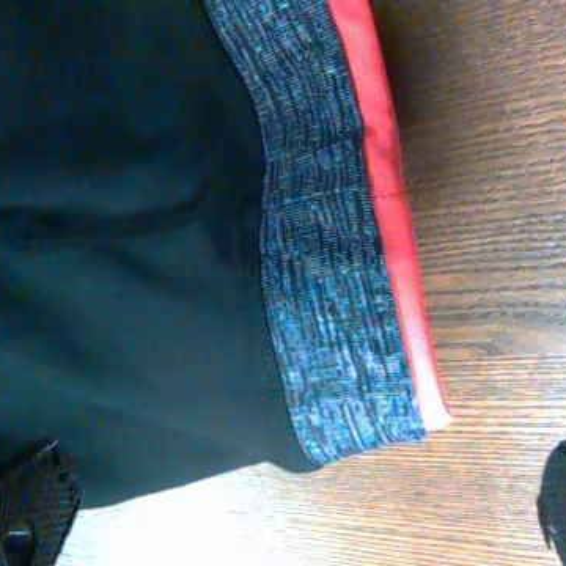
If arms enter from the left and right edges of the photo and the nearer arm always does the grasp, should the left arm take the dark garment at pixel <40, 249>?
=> yes
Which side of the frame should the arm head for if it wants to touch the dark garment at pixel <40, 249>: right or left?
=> left
